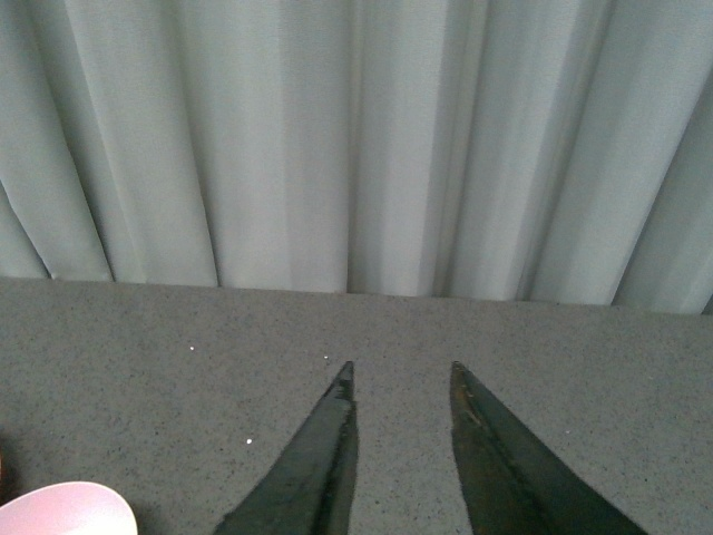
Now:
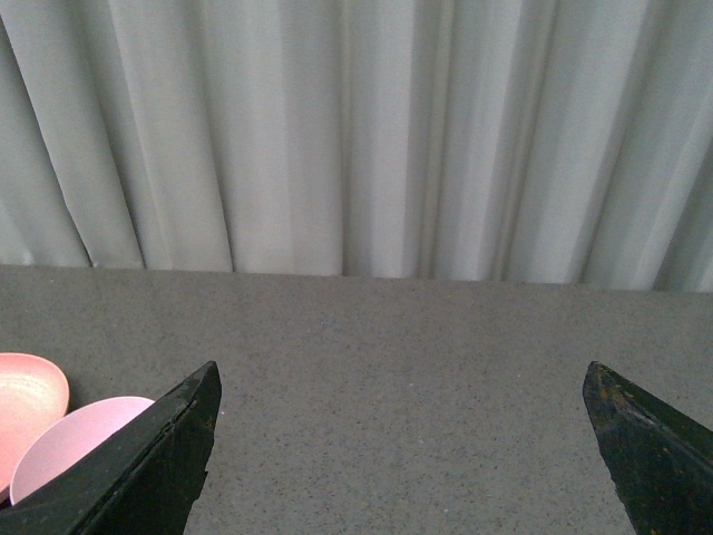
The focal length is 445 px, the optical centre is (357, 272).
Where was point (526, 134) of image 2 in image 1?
[571, 131]
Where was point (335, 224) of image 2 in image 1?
[341, 234]
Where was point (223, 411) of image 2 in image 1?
[204, 487]
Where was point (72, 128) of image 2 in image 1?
[13, 114]
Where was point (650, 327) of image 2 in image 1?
[712, 364]
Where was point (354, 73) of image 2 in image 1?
[369, 51]
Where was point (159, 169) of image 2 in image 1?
[126, 167]
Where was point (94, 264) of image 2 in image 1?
[52, 275]
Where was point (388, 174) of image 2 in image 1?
[406, 176]
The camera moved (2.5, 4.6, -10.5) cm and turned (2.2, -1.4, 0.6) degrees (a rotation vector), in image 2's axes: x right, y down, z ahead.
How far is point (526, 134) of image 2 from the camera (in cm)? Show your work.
Same point in image 1: (571, 131)
Lens distortion: small
Without the rotation = (571, 131) rotated by (-2.2, 1.4, -0.6) degrees = (581, 146)
Parallax in x = 581 - 526 = 55 px
Pixels from centre = 581 - 357 = 224 px
Depth = (focal length × move right - pixels from centre × move ahead) / parallax = (445 × 2.5 - 224 × (-10.5)) / 55 = (1112.5 - (-2352)) / 55 = 3464.5 / 55 = 63.0 cm
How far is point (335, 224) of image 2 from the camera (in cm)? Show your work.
Same point in image 1: (341, 234)
Lens distortion: small
Without the rotation = (341, 234) rotated by (-2.2, 1.4, -0.6) degrees = (352, 251)
Parallax in y = 251 - 224 = 27 px
Pixels from centre = 251 - 272 = -21 px
Depth = (focal length × move down - pixels from centre × move ahead) / parallax = (445 × 4.6 - (-21) × (-10.5)) / 27 = (2047 - 220.5) / 27 = 1826.5 / 27 = 67.6 cm
